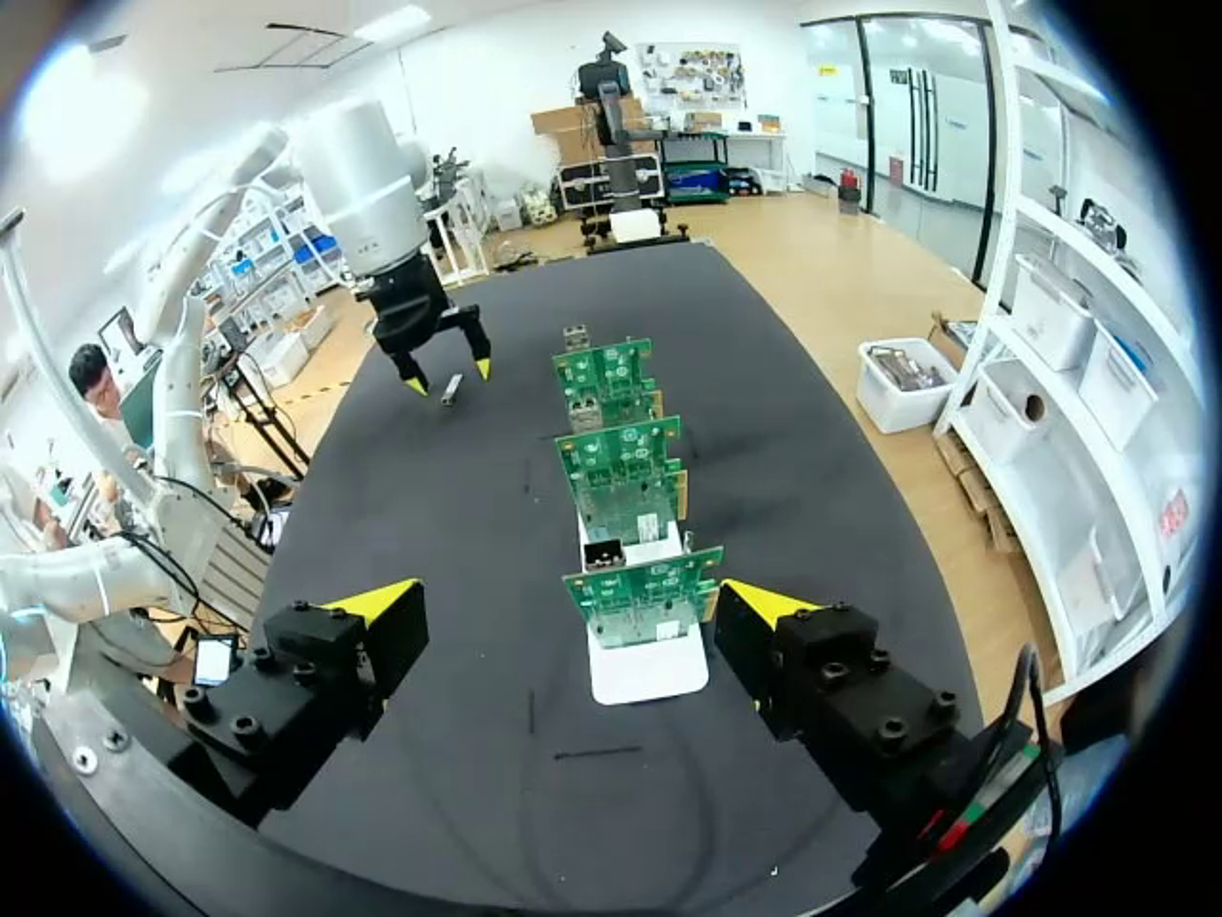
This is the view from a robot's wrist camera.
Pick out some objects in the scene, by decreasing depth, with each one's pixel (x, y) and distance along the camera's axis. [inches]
- white plastic bin: [506, 213], 120.8 in
- cardboard box: [695, 121], 117.2 in
- white plastic bin: [317, 327], 102.2 in
- cardboard box: [573, 128], 98.4 in
- white plastic bin: [281, 360], 88.5 in
- white plastic bin: [890, 409], 44.2 in
- green circuit board: [608, 386], 10.7 in
- white plastic stand: [671, 667], 9.3 in
- green circuit board: [623, 482], 9.1 in
- green circuit board: [642, 602], 7.1 in

